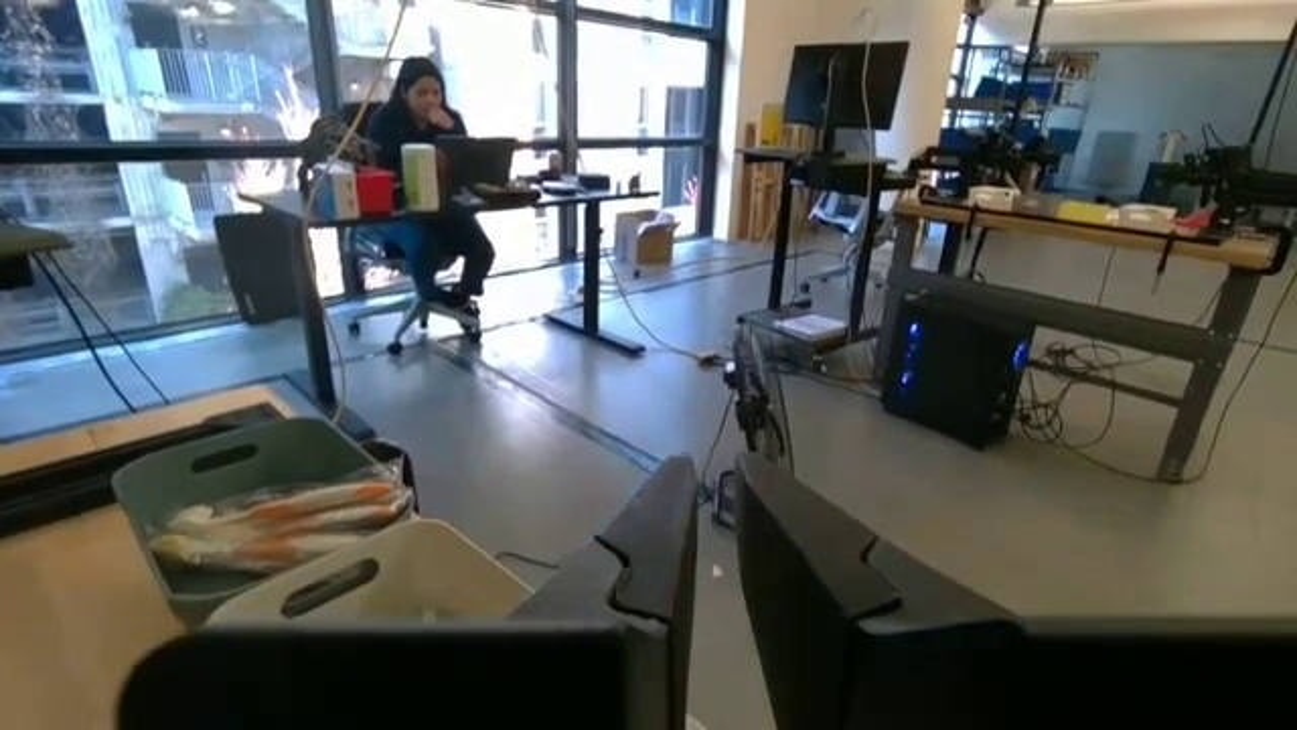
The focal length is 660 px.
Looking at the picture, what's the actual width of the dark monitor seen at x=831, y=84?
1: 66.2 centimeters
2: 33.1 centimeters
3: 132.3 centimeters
2

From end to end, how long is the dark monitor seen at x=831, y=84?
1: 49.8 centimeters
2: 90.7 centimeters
1

